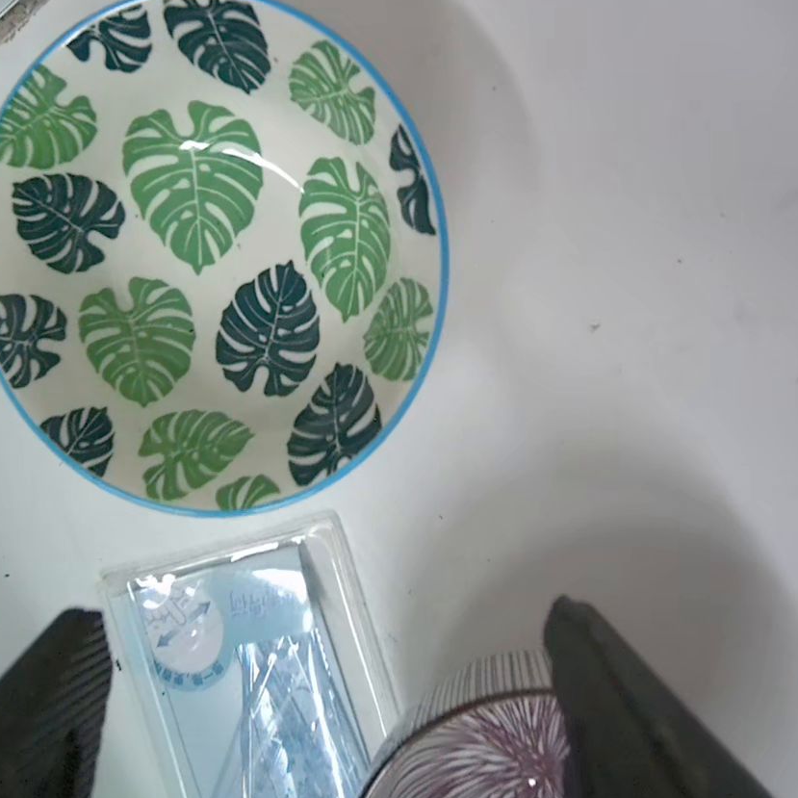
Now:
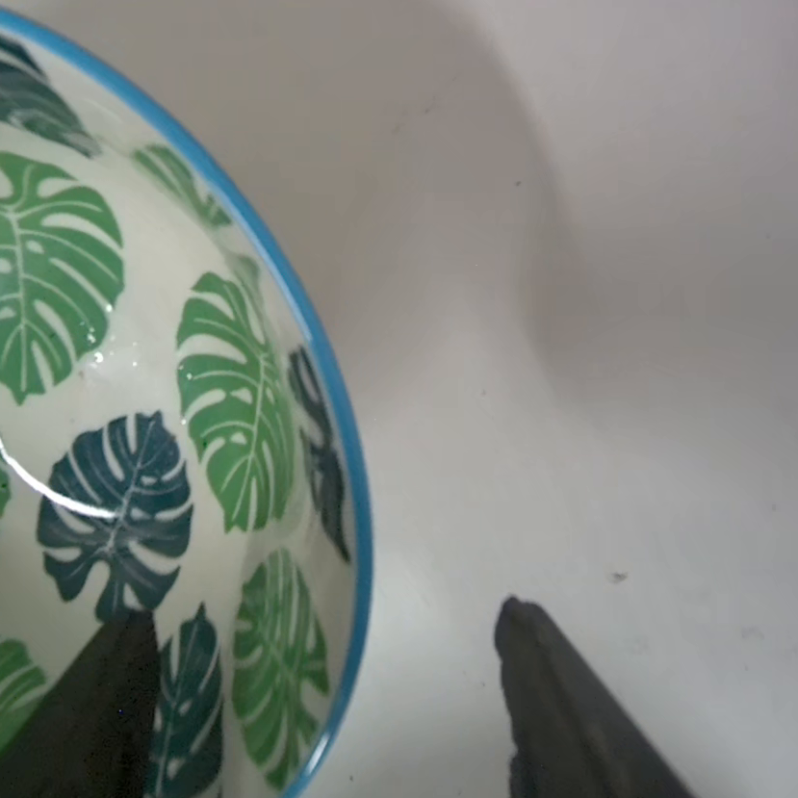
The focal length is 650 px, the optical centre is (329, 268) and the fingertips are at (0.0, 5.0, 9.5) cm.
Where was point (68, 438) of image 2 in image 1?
[232, 290]
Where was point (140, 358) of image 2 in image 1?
[275, 228]
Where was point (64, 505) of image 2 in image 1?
[232, 336]
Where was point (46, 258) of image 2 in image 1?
[212, 174]
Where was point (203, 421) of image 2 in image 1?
[320, 259]
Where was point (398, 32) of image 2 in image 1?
[414, 12]
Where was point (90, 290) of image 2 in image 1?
[242, 189]
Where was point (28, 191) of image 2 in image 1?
[203, 129]
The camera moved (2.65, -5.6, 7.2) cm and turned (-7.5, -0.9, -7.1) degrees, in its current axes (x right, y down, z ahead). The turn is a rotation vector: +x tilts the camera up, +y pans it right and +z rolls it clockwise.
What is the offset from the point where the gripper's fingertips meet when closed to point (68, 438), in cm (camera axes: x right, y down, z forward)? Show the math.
Match in image 1: (232, 290)
Lens distortion: small
Without the rotation = (232, 290) rotated by (7.5, 0.9, 7.1) degrees = (245, 193)
Parallax in y = 193 - 438 = -245 px
Pixels from centre = 193 - 268 = -75 px
Depth = (focal length * move down - pixels from centre * move ahead) / parallax = (650 * (-5.6) - (-75) * 7.2) / (-245) = (-3640 - (-540)) / (-245) = -3100 / (-245) = 12.7 cm
Right of the camera: about -5.1 cm
Down from the camera: about 3.1 cm
Offset = (right, down, depth) - fingertips = (-5.1, 3.1, 12.7) - (0.0, 5.0, 9.5) = (-5.1, -1.9, 3.2) cm
Between the fingers? no
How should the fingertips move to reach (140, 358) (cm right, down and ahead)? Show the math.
Match in image 1: (275, 228)
Lens distortion: small
Without the rotation = (275, 228) rotated by (7.5, 0.9, 7.1) degrees = (295, 136)
Parallax in y = 136 - 358 = -222 px
Pixels from centre = 136 - 268 = -132 px
Depth = (focal length * move down - pixels from centre * move ahead) / parallax = (650 * (-5.6) - (-132) * 7.2) / (-222) = (-3640 - (-950.4)) / (-222) = -2689.6 / (-222) = 12.1 cm
Right of the camera = (x - centre x) * depth / focal length = (140 - 329) * 12.1 / 650 = -3.5 cm
Down from the camera = (y - centre y) * depth / focal length = (358 - 268) * 12.1 / 650 = 1.7 cm
Offset = (right, down, depth) - fingertips = (-3.5, 1.7, 12.1) - (0.0, 5.0, 9.5) = (-3.5, -3.3, 2.6) cm
Between the fingers? no
